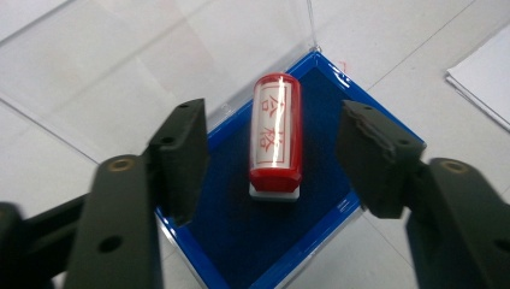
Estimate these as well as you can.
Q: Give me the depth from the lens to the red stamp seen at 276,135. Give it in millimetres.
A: 103 millimetres
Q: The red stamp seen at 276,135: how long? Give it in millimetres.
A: 55 millimetres
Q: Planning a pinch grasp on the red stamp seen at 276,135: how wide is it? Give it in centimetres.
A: 2.1 centimetres
